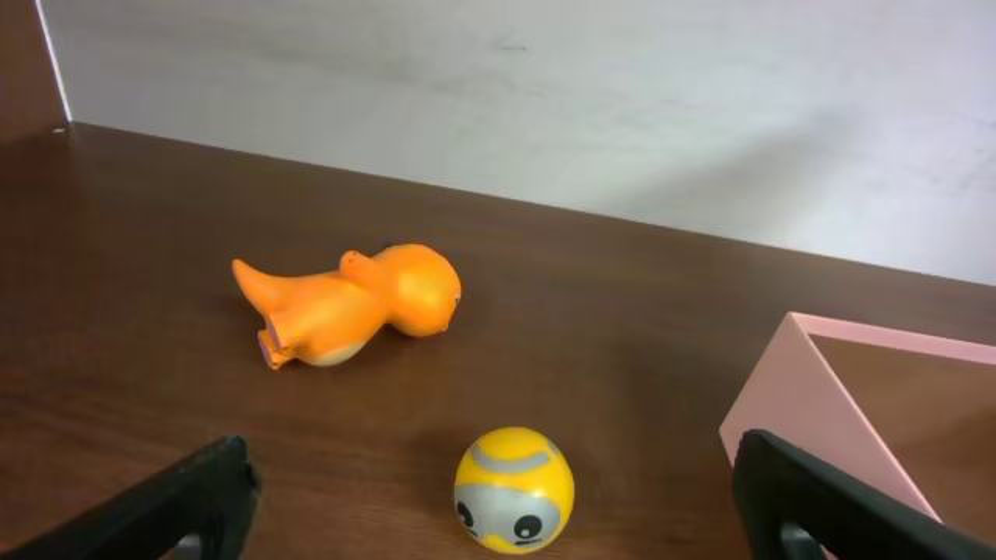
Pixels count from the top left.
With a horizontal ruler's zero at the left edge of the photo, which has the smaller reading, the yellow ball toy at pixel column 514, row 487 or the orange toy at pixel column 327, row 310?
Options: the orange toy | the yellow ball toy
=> the orange toy
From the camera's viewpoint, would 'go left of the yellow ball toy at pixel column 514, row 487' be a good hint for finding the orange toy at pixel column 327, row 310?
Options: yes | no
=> yes
